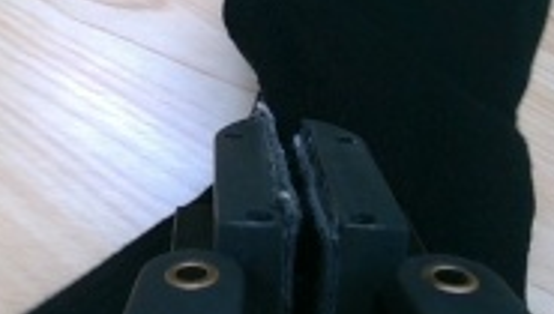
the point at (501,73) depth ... 18.4 centimetres
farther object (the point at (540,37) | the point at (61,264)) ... the point at (540,37)
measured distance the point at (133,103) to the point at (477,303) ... 12.4 centimetres
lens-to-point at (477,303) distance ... 7.0 centimetres
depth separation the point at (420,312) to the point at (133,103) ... 10.6 centimetres
